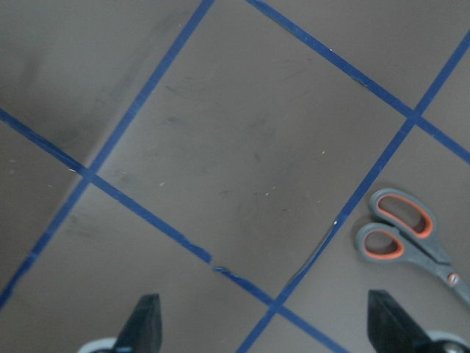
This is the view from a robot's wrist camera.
fingertip-to-scissors located at [413, 245] lateral offset:
right: 171 mm
viewer distance to the scissors located at [413, 245]:
354 mm
